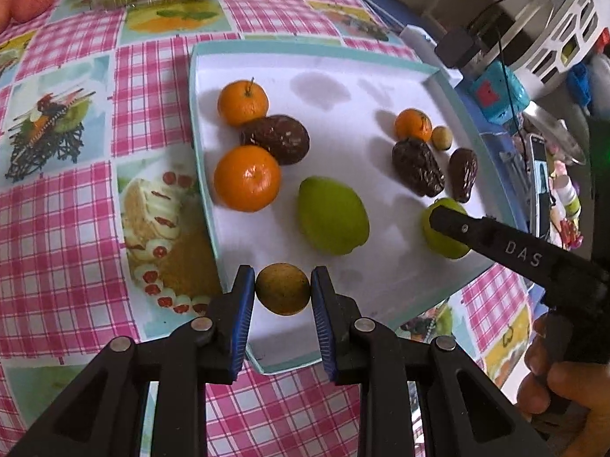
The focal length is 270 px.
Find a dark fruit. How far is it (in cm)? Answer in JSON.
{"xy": [275, 138], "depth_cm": 16.4}
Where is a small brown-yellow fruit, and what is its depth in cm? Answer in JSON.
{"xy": [282, 289], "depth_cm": 10.7}
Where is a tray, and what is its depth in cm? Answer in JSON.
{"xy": [429, 72], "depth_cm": 27.3}
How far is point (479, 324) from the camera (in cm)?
18.8
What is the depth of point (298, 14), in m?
0.276
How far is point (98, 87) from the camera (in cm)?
17.8
